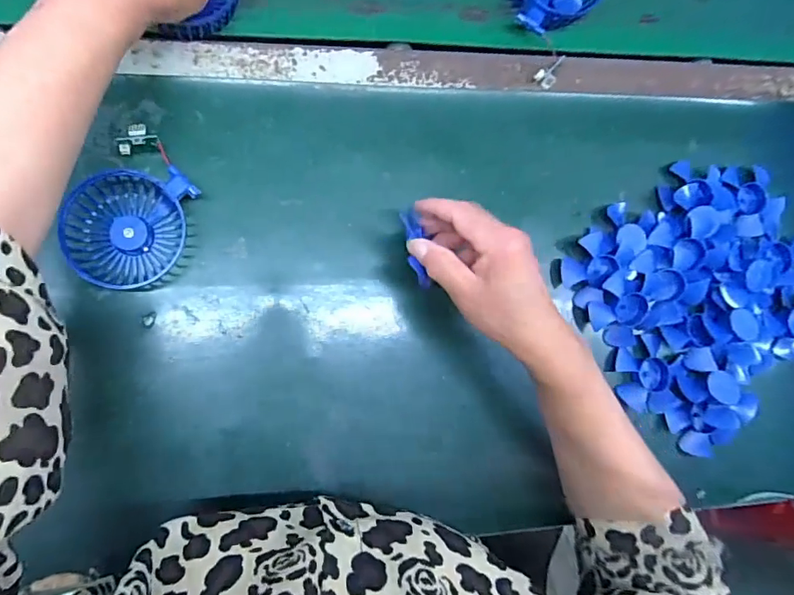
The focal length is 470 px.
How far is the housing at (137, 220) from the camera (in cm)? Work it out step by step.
Edges: (57, 225), (187, 225)
Actual size: about 10.3 cm
Size in pixels = 187 - 57 = 130 px
Distance = focal length * actual size / size in pixels = 470 * 10.3 / 130 = 37.2 cm
